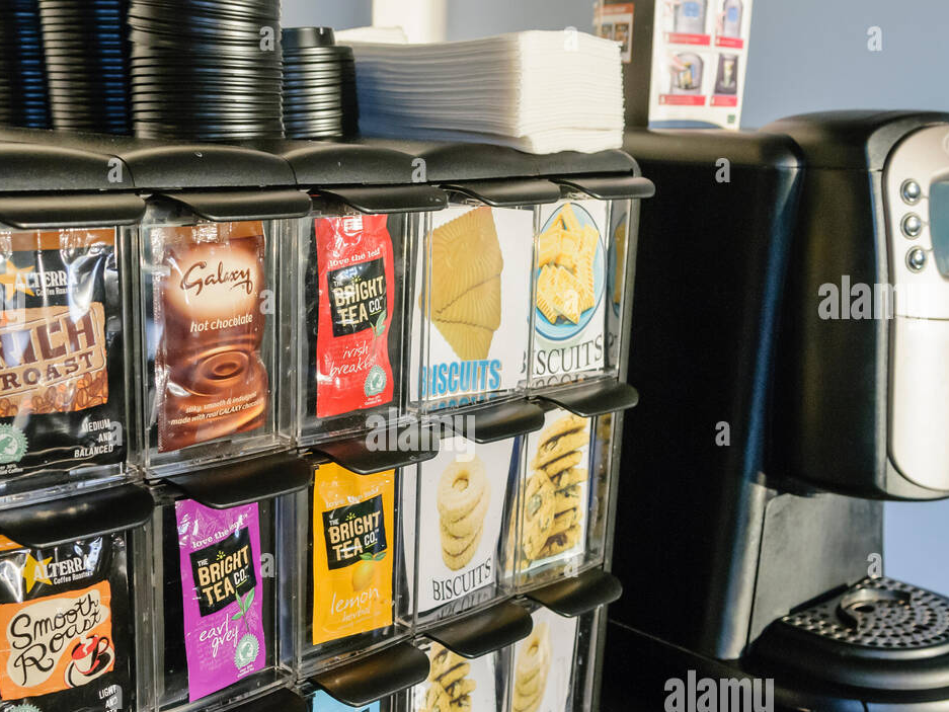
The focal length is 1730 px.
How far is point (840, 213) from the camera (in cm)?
112.4
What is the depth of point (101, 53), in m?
1.03
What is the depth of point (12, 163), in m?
0.85
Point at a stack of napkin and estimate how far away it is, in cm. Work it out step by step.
Pixel: (495, 91)
Edges: (359, 86), (619, 93)
Size in the image = √((619 - 359)² + (93 - 86)²) = 260 px
Real size ≈ 16.5 cm
Distance from the camera = focal length · real size / size in the image = 1730 · 16.5 / 260 = 109.8 cm
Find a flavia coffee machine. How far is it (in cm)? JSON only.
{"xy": [811, 416], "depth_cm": 115.7}
